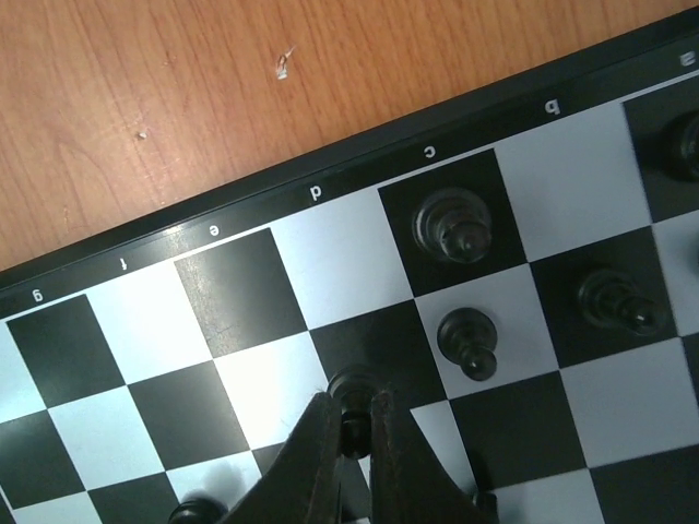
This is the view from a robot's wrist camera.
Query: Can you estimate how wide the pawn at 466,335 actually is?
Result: 0.6 inches
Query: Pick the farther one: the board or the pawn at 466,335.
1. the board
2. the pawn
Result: 1. the board
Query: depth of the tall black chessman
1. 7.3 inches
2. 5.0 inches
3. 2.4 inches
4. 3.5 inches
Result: 4. 3.5 inches
